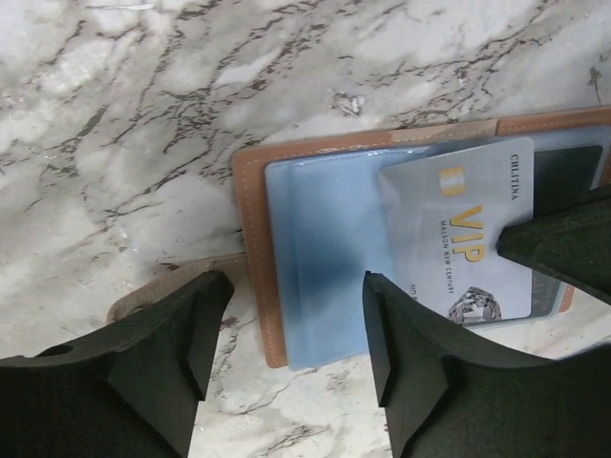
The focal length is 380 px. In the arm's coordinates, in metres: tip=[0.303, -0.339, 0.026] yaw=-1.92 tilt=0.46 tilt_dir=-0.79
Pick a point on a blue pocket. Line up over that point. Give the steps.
Blue pocket: at (325, 259)
Where the gripper would land: (289, 275)
Error right in the picture ≈ 0.015 m
Error up in the picture ≈ 0.006 m
Picture right, in the arm's axes = (cos(yaw), sin(yaw)) = (cos(-1.92), sin(-1.92)) = (-0.342, -0.940)
Picture up, in the arm's axes = (-sin(yaw), cos(yaw)) = (0.940, -0.342)
Move = error right · picture right + error up · picture up = 0.015 · (-0.342, -0.940) + 0.006 · (0.940, -0.342) = (0.001, -0.016) m
New position = tip + move = (0.303, -0.339) + (0.001, -0.016) = (0.304, -0.355) m
Length of the move = √(0.001² + (-0.016)²) = 0.016 m
Lined up already (within 0.02 m)? 0.016 < 0.02, so yes
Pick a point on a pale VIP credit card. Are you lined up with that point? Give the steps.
Pale VIP credit card: at (468, 239)
Where the gripper would land: (289, 275)
Error right in the picture ≈ 0.070 m
Error up in the picture ≈ 0.015 m
Picture right, in the arm's axes = (cos(yaw), sin(yaw)) = (cos(-1.92), sin(-1.92)) = (-0.342, -0.940)
Picture up, in the arm's axes = (-sin(yaw), cos(yaw)) = (0.940, -0.342)
Move = error right · picture right + error up · picture up = 0.070 · (-0.342, -0.940) + 0.015 · (0.940, -0.342) = (-0.010, -0.071) m
New position = tip + move = (0.303, -0.339) + (-0.010, -0.071) = (0.293, -0.410) m
Length of the move = √((-0.010)² + (-0.071)²) = 0.072 m
Lined up (within 0.02 m)? 0.072 ≥ 0.02, so no
